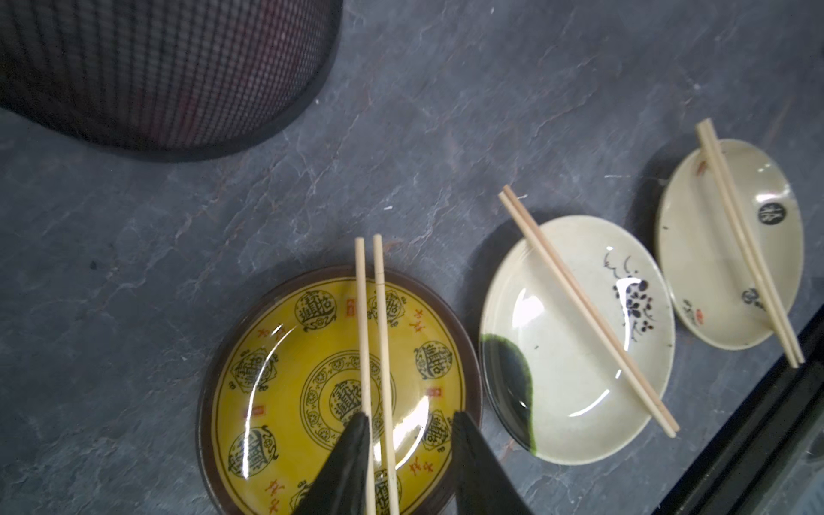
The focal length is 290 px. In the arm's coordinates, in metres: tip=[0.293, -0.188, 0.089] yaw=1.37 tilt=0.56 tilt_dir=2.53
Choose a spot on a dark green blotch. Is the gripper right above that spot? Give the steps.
Dark green blotch: at (510, 384)
Where the gripper would land: (379, 360)
Offset right in the image ≈ 0.085 m
Offset up in the image ≈ -0.021 m
Image right, in the arm's axes = (cos(yaw), sin(yaw)) = (cos(1.37), sin(1.37)) = (0.199, 0.980)
Image up, in the arm's axes = (-sin(yaw), cos(yaw)) = (-0.980, 0.199)
Move = offset right × image right + offset up × image up = 0.085 × (0.199, 0.980) + (-0.021) × (-0.980, 0.199) = (0.037, 0.079) m
Goal = tip + move = (0.293, -0.188) + (0.037, 0.079) = (0.330, -0.109) m
Length of the move = √(0.037² + 0.079²) = 0.087 m
Lined up (within 0.02 m)? 0.087 ≥ 0.02, so no
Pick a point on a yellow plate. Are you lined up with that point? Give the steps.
Yellow plate: at (276, 356)
Where the gripper would land: (379, 360)
Offset right in the image ≈ -0.056 m
Offset up in the image ≈ 0.004 m
Image right, in the arm's axes = (cos(yaw), sin(yaw)) = (cos(1.37), sin(1.37)) = (0.199, 0.980)
Image up, in the arm's axes = (-sin(yaw), cos(yaw)) = (-0.980, 0.199)
Move = offset right × image right + offset up × image up = -0.056 × (0.199, 0.980) + 0.004 × (-0.980, 0.199) = (-0.015, -0.054) m
Goal = tip + move = (0.293, -0.188) + (-0.015, -0.054) = (0.278, -0.242) m
Length of the move = √((-0.015)² + (-0.054)²) = 0.056 m
Lined up (within 0.02 m)? 0.056 ≥ 0.02, so no
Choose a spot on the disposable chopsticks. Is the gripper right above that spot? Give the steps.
Disposable chopsticks: at (383, 311)
Where the gripper would land: (379, 360)
Offset right in the image ≈ 0.001 m
Offset up in the image ≈ 0.027 m
Image right, in the arm's axes = (cos(yaw), sin(yaw)) = (cos(1.37), sin(1.37)) = (0.199, 0.980)
Image up, in the arm's axes = (-sin(yaw), cos(yaw)) = (-0.980, 0.199)
Move = offset right × image right + offset up × image up = 0.001 × (0.199, 0.980) + 0.027 × (-0.980, 0.199) = (-0.026, 0.006) m
Goal = tip + move = (0.293, -0.188) + (-0.026, 0.006) = (0.267, -0.182) m
Length of the move = √((-0.026)² + 0.006²) = 0.027 m
Lined up (within 0.02 m)? 0.027 ≥ 0.02, so no
